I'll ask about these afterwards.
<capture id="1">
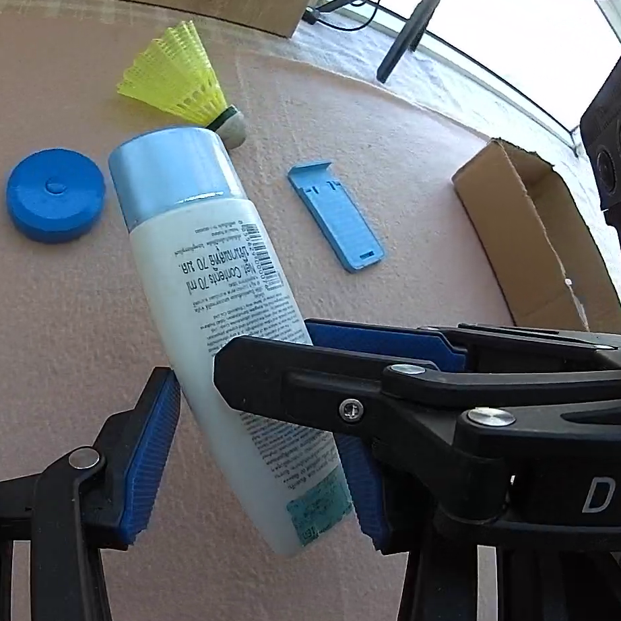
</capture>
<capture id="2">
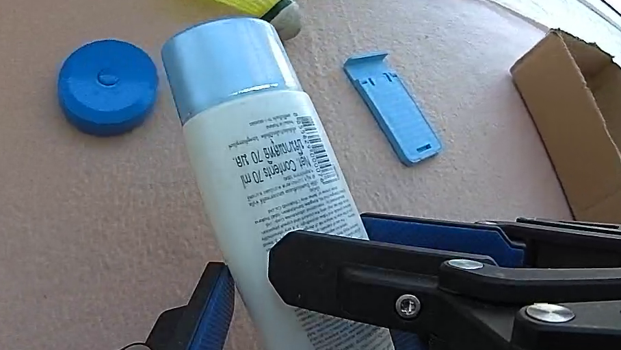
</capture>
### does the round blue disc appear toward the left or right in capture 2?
left

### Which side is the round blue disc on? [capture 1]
left

